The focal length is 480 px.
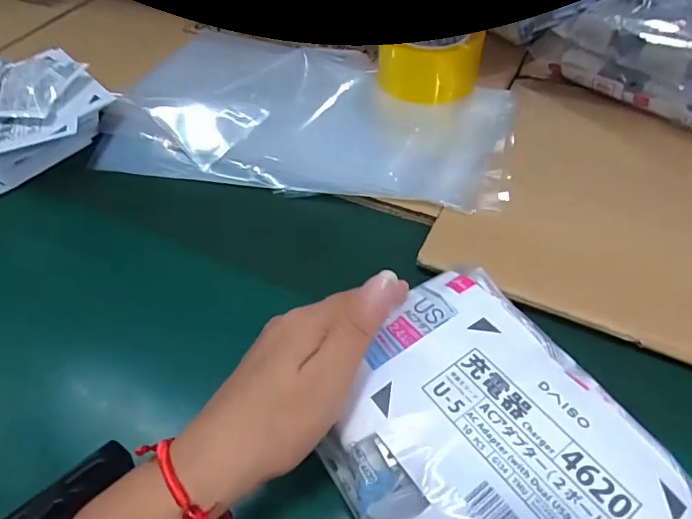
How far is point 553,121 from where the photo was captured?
50.8cm

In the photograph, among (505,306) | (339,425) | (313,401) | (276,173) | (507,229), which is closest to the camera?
(313,401)

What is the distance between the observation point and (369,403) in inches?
10.18

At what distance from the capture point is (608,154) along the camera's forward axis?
474 mm

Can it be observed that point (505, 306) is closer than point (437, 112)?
Yes

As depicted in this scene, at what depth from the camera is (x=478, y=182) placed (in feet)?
1.427

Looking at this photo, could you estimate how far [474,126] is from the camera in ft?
1.575

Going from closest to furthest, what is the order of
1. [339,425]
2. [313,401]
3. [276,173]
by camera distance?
[313,401] < [339,425] < [276,173]

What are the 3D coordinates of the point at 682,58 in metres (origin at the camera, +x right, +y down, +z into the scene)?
(0.322, -0.192, 0.458)

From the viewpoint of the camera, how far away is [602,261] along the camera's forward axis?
0.462 metres

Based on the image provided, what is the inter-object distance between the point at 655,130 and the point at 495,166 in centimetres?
16.4

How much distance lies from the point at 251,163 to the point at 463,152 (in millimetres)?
203

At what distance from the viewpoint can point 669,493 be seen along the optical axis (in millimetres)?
221

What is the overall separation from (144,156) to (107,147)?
1.99 inches

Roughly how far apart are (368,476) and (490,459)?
0.061m

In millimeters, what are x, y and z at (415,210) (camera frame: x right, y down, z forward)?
(60, -42, 417)

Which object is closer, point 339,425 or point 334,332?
point 334,332

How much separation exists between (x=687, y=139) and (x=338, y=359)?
17.12 inches

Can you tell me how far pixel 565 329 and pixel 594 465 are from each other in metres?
0.154

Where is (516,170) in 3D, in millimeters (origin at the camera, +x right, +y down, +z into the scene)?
(183, -95, 517)

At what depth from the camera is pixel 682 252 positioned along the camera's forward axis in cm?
41.8

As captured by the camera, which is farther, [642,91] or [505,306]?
[642,91]

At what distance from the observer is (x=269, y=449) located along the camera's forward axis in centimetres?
20.3
